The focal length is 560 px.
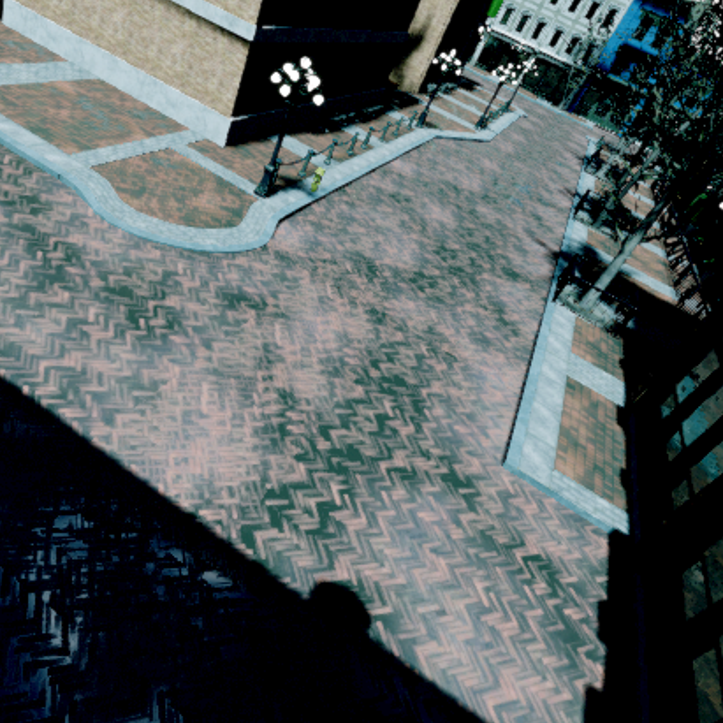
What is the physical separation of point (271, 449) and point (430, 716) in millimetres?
4001

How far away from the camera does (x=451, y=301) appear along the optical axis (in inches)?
596

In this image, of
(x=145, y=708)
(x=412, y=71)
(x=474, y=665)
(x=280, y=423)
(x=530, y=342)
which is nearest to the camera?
(x=145, y=708)

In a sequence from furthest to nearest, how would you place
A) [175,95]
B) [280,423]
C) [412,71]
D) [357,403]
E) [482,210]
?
[412,71] > [482,210] > [175,95] > [357,403] > [280,423]

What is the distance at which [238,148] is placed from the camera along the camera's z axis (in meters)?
17.1

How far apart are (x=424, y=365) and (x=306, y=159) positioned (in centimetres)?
845

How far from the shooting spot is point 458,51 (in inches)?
1501

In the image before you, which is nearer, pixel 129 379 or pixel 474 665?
pixel 474 665

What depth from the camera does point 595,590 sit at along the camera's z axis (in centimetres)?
954

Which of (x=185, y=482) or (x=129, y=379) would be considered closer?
(x=185, y=482)

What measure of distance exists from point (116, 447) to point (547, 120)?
47.7 m

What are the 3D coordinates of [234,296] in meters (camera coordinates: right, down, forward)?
(-2.65, -1.37, 11.42)

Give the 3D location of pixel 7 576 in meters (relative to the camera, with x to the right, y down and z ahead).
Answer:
(-3.87, 2.34, 5.92)

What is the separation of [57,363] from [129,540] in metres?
3.20

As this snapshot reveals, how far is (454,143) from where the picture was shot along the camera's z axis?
28.7m

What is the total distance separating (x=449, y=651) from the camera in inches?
300

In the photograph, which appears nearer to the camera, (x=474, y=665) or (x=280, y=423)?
(x=474, y=665)

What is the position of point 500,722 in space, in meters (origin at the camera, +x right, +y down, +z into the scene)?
(1.63, 4.30, 7.24)

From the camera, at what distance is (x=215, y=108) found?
53.4ft

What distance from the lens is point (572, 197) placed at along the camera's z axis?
95.5 ft

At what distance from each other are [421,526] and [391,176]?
50.3 ft

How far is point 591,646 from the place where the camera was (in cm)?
868

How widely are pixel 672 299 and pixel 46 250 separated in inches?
834
